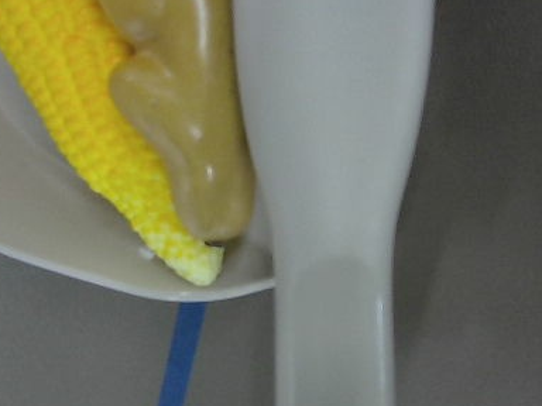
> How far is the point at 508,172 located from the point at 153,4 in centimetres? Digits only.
10
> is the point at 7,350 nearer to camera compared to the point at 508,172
Nope
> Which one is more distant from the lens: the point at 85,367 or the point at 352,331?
point at 85,367
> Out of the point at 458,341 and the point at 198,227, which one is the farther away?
point at 458,341
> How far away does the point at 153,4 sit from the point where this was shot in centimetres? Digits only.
14
